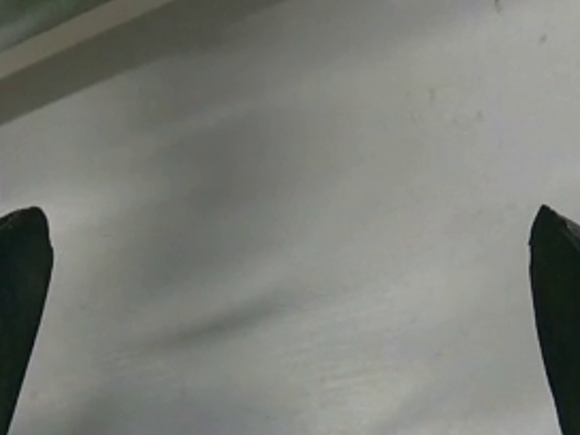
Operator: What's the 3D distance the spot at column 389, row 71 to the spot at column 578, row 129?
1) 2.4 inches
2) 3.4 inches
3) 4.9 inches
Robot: 2
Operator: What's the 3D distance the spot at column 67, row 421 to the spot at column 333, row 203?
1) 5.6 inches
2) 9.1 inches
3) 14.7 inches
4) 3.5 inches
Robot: 1
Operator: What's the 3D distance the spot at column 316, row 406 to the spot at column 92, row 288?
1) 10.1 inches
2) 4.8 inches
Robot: 2
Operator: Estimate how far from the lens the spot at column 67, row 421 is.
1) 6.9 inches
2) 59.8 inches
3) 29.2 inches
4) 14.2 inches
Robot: 4
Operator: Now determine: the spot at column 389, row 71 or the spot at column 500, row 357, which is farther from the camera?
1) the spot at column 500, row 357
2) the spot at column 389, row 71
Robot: 2
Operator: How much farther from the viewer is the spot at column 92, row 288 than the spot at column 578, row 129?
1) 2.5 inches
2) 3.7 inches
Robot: 1
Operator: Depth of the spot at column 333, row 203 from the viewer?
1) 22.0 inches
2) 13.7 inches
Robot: 2
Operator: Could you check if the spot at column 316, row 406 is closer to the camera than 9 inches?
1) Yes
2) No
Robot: 2
